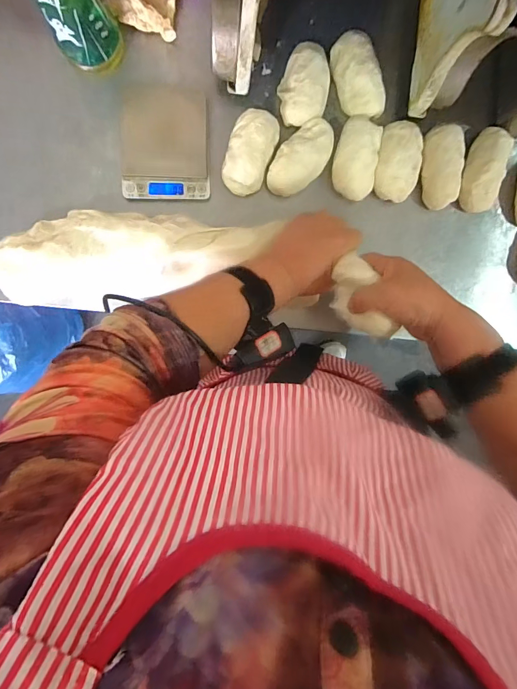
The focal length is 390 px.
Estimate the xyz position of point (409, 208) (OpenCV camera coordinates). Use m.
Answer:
(0.199, -0.178, 0.509)

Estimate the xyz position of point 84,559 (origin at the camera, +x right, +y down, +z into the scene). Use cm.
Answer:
(-7.0, 8.7, 15.6)

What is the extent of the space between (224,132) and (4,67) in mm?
265

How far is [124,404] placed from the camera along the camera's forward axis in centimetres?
27.6

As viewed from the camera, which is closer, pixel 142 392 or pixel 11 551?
pixel 11 551

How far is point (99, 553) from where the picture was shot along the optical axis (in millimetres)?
160

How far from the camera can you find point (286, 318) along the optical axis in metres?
0.638

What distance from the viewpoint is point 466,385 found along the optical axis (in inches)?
14.51

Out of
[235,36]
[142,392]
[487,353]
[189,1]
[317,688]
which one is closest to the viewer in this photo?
[317,688]

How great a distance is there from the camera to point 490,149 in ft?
1.582

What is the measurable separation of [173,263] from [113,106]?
21.0 centimetres

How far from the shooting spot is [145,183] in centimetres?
47.0

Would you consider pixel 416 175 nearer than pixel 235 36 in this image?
No

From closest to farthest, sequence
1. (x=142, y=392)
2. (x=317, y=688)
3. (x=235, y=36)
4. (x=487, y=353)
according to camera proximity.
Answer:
(x=317, y=688) → (x=142, y=392) → (x=487, y=353) → (x=235, y=36)

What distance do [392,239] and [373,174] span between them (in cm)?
8.7

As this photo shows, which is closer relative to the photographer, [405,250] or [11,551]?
[11,551]

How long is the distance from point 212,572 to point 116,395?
5.62 inches

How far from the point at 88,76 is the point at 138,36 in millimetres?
78

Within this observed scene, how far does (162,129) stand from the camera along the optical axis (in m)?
0.458

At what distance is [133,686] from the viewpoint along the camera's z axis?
13.8cm

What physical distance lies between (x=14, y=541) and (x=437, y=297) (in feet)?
1.179

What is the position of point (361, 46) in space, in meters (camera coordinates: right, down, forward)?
(0.121, -0.352, 0.457)

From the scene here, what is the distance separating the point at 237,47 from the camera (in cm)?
40.6
